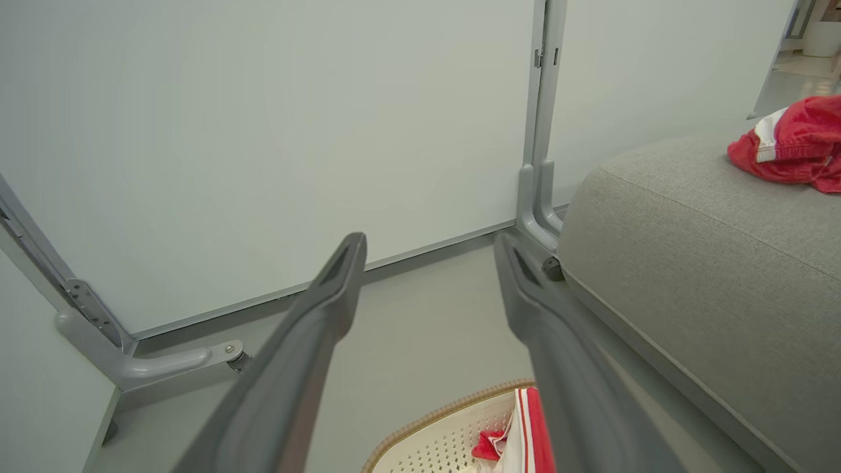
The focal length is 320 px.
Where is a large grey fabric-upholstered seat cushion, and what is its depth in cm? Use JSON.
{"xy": [699, 250], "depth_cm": 40.5}
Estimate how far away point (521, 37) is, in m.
0.65
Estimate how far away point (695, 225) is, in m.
0.42
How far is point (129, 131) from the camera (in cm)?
48.2
